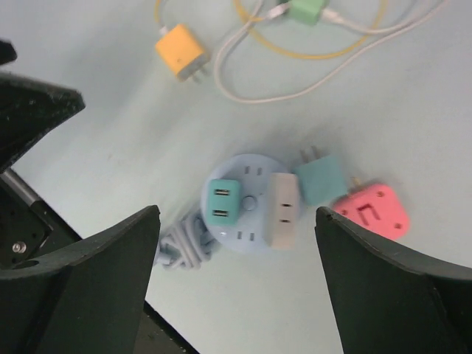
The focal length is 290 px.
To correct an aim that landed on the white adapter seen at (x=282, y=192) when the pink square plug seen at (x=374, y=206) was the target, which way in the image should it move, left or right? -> right
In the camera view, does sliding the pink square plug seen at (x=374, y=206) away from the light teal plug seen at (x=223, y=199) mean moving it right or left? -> right
